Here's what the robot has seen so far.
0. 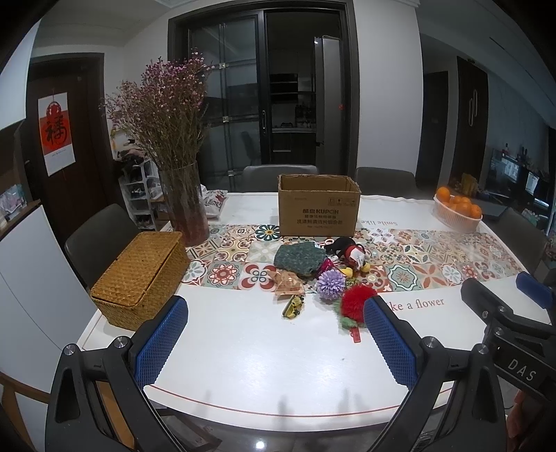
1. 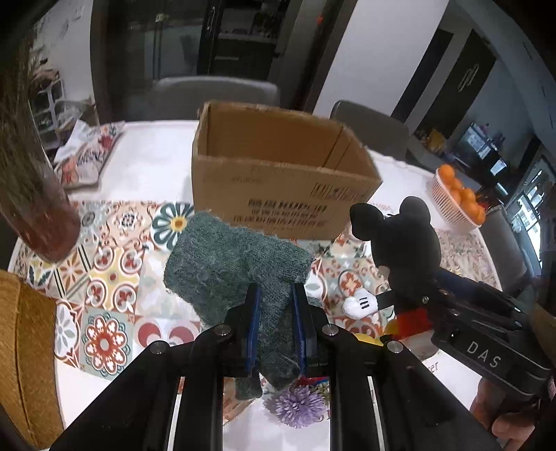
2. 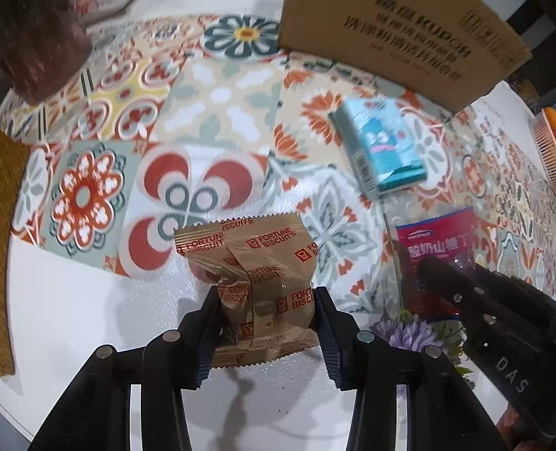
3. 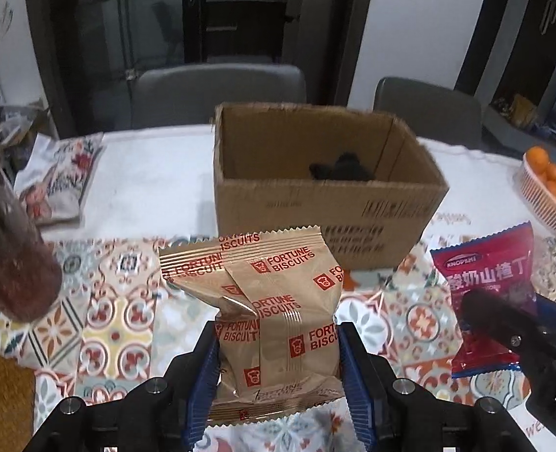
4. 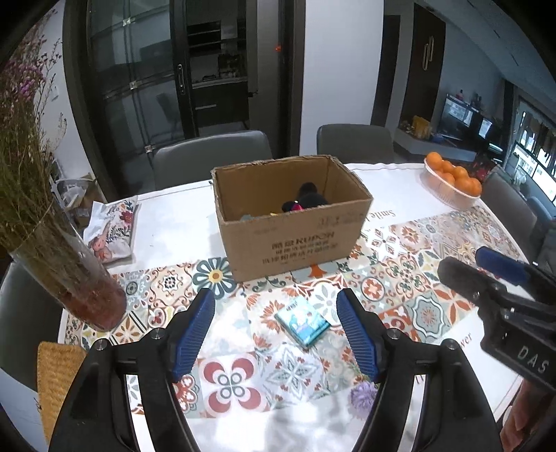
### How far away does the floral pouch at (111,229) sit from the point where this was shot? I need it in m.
0.389 m

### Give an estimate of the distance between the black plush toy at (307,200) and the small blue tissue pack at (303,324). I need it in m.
0.226 m

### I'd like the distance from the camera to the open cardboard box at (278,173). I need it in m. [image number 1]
0.217 m

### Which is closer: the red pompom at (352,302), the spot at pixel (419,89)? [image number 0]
the red pompom at (352,302)

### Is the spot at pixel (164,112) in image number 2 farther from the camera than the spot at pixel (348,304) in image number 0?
no

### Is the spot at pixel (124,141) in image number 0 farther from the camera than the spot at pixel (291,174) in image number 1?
yes

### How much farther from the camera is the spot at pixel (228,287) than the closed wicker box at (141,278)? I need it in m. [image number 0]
0.111 m

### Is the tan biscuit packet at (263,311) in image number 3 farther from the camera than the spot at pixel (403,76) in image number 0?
no

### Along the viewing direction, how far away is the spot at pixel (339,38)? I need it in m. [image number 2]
0.159 m

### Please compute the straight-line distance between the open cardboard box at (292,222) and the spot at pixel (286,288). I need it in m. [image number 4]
0.135 m

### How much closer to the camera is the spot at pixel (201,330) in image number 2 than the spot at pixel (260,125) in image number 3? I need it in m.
0.280 m

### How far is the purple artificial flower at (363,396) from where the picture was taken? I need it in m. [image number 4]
0.234 m

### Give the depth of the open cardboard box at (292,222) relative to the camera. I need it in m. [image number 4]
0.291 m

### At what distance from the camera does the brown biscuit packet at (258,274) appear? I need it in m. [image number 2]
0.092 m

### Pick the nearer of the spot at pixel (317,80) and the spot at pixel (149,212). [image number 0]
the spot at pixel (317,80)

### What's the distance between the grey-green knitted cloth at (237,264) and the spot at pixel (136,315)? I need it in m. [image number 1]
0.211 m

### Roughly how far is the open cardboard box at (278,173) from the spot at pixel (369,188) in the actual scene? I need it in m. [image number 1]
0.122 m

